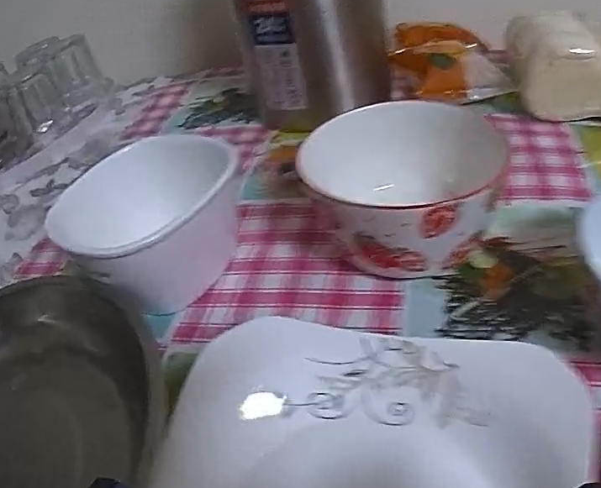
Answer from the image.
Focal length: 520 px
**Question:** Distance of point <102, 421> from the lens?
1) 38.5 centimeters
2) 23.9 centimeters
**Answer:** 2

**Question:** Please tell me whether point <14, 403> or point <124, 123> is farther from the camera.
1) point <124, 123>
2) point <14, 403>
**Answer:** 1

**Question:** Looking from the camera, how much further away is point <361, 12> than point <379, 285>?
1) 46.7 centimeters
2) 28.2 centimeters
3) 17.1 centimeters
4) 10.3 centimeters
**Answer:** 4

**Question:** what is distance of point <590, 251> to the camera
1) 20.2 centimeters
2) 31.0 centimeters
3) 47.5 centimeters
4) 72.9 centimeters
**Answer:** 1

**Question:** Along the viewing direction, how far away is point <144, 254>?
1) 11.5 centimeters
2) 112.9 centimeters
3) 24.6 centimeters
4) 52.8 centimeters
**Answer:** 3

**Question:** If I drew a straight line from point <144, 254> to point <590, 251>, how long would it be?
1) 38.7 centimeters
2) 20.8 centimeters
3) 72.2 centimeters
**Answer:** 2

